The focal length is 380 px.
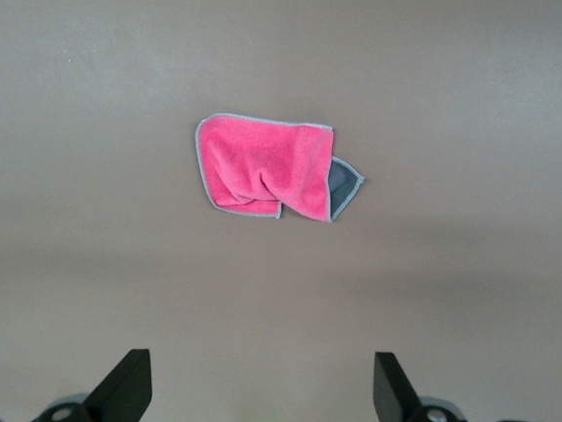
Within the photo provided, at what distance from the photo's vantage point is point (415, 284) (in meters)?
0.596

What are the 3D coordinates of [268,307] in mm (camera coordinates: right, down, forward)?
(-20, 156, 613)

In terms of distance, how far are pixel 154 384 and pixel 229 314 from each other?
190 millimetres

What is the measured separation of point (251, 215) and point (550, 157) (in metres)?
0.453

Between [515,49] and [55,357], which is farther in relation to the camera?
[55,357]

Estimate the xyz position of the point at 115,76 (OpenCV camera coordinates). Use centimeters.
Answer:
(-23.5, -19.1, 54.9)

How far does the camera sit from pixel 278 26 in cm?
52.6

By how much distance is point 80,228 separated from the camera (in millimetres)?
598

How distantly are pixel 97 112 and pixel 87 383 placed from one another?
1.501ft

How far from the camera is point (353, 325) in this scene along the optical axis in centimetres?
61.4

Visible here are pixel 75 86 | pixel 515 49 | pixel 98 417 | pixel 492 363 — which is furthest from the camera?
pixel 492 363

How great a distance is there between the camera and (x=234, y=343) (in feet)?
2.064

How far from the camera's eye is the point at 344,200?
568mm

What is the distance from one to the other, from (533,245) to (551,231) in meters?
0.034

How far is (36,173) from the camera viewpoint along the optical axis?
1.911ft

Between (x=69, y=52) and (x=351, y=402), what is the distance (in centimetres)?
70.4

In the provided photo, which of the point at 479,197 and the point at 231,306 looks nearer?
the point at 479,197

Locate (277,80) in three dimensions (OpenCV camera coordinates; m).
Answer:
(-0.005, -0.184, 0.542)

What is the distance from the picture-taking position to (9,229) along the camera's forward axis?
60.3 cm

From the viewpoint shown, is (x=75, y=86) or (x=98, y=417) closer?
(x=98, y=417)

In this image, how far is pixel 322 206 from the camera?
56.6 cm

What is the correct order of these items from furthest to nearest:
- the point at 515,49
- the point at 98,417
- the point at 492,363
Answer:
the point at 492,363
the point at 515,49
the point at 98,417

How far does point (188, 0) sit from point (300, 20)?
0.154 meters
